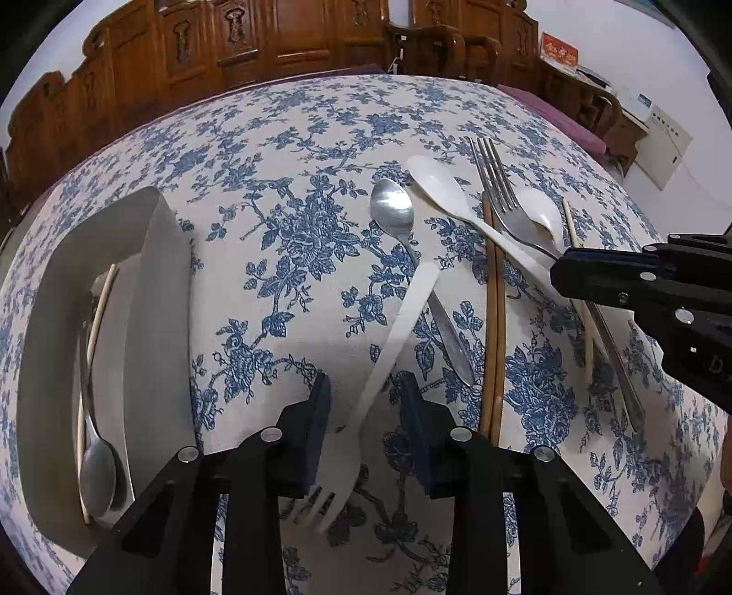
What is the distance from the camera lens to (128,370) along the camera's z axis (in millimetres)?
75

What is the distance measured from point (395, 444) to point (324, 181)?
0.620 feet

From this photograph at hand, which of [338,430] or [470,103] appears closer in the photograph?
[338,430]

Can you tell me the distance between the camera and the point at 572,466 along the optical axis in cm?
10.5

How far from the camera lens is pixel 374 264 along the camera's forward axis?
165 millimetres

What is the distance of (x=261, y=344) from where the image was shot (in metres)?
0.138

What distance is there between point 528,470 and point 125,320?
0.743 feet

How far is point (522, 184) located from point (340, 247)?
19.6cm

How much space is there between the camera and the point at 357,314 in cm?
14.8

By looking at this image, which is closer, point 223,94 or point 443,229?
point 443,229

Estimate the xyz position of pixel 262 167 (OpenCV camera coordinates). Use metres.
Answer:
(-0.094, -0.131, 0.220)

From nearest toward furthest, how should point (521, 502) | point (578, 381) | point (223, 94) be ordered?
point (521, 502) → point (578, 381) → point (223, 94)

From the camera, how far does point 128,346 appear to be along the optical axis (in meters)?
0.079

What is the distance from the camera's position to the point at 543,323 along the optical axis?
0.488ft

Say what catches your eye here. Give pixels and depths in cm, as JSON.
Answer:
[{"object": "metal spoon", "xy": [393, 206], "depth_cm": 17.8}, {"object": "white plastic fork", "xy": [393, 347], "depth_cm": 14.0}, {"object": "metal tray", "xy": [160, 293], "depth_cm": 11.3}]

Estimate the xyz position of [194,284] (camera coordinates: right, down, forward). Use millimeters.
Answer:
(-110, -17, 155)

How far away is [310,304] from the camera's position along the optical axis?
151 mm

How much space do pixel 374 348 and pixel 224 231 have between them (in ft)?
0.445
